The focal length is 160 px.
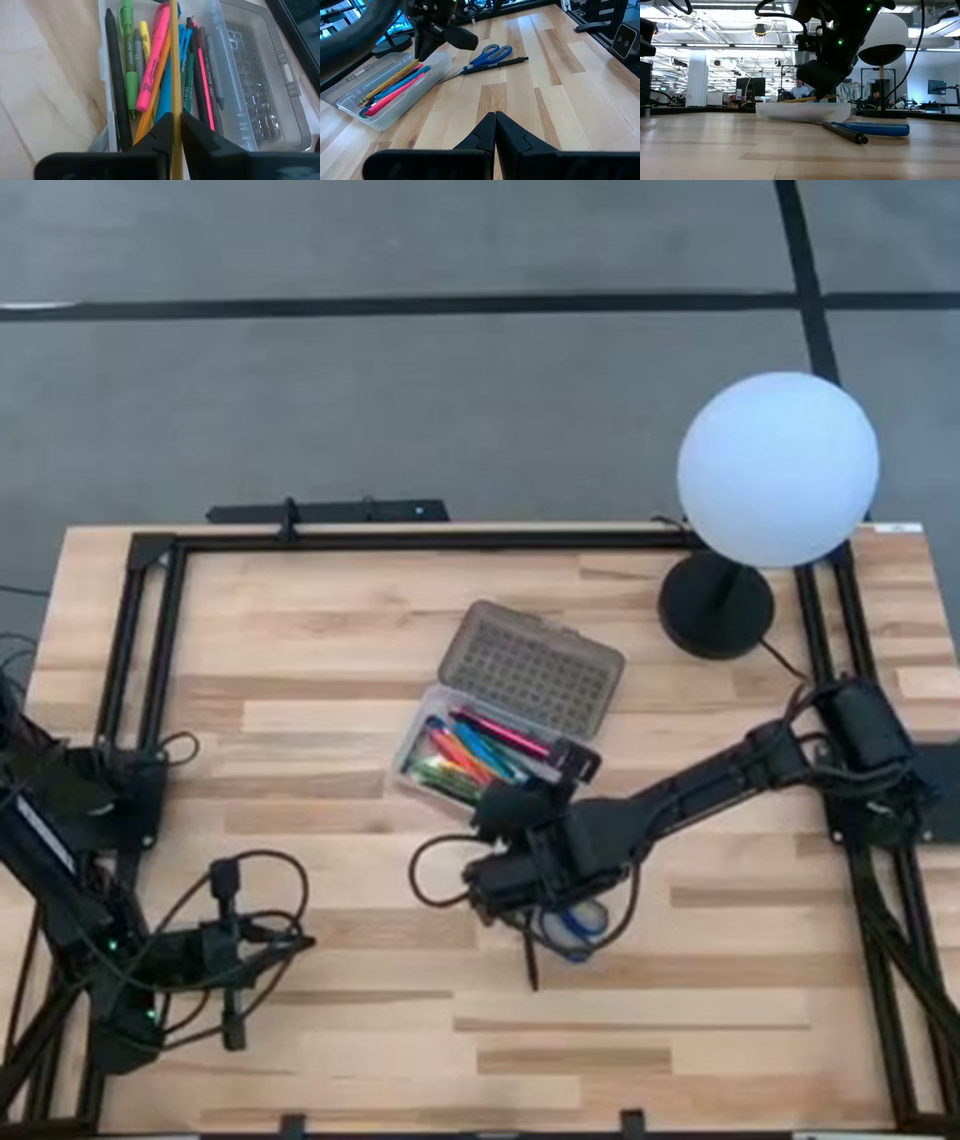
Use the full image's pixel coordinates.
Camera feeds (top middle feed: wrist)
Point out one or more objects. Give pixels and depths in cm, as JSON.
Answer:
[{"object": "blue-handled scissors", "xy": [493, 52], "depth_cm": 37.7}]

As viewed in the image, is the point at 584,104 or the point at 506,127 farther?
the point at 584,104

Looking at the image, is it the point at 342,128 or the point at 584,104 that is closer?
the point at 584,104

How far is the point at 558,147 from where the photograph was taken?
17.9cm

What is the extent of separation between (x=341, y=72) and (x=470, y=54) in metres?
0.459

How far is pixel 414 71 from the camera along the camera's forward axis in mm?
396

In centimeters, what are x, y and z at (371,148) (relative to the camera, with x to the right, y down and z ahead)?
(-17.0, 8.8, 24.7)

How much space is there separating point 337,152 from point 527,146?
1.078 feet

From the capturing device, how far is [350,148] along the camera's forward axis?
0.849 ft

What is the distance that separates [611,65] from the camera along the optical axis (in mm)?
261

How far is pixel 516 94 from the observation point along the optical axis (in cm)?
26.3

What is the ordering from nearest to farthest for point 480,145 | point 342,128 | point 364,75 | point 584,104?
point 480,145 < point 584,104 < point 342,128 < point 364,75

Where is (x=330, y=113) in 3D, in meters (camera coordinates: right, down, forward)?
(-0.344, 0.050, 0.367)

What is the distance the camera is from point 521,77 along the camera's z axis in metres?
0.296

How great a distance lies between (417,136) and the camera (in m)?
0.244

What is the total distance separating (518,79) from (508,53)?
0.307 feet

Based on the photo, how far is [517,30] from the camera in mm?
484

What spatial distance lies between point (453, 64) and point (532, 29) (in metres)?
0.248
